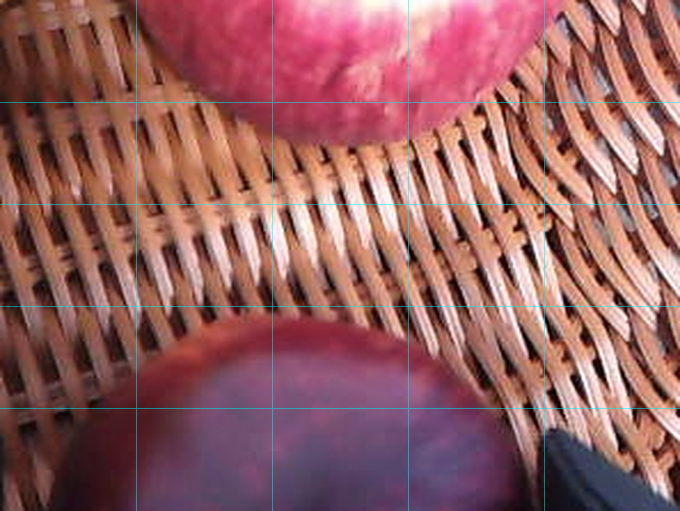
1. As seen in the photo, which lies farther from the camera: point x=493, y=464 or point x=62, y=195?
I think point x=62, y=195.
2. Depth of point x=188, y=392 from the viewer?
I'd estimate 11.0 centimetres.
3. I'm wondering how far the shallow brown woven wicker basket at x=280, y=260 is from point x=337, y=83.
I'd say 5.0 centimetres.
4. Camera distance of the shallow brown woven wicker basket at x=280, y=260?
Depth: 17.6 centimetres.
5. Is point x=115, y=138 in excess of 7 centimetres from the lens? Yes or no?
Yes.
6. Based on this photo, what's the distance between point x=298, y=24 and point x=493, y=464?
I'd say 5.7 centimetres.
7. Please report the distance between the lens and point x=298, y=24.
12.7 centimetres, roughly.
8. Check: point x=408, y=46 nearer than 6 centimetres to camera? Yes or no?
No.
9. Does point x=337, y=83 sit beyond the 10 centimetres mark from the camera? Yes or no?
Yes.
